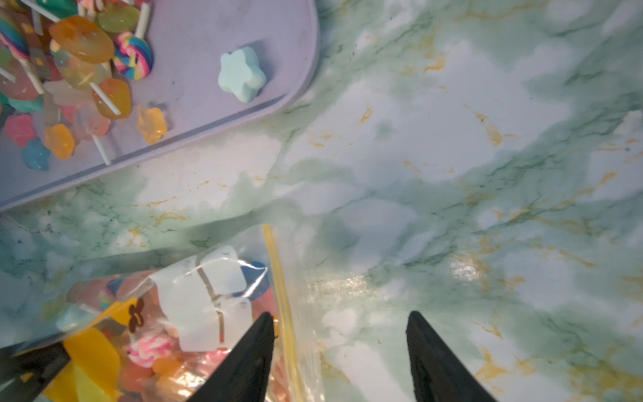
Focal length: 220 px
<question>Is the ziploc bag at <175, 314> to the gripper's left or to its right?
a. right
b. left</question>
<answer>b</answer>
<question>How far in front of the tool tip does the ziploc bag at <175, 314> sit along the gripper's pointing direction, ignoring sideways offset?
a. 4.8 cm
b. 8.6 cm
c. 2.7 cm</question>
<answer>c</answer>
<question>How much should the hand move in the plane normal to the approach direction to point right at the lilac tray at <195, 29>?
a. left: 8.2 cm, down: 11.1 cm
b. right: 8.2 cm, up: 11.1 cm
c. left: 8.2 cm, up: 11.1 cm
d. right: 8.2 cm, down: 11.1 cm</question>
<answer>c</answer>
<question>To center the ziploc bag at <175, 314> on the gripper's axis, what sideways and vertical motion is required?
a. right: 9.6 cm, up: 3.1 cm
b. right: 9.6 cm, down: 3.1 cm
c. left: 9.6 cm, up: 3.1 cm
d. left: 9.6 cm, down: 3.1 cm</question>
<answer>d</answer>
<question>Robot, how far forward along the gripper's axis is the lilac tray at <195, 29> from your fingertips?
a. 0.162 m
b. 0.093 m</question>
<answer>b</answer>
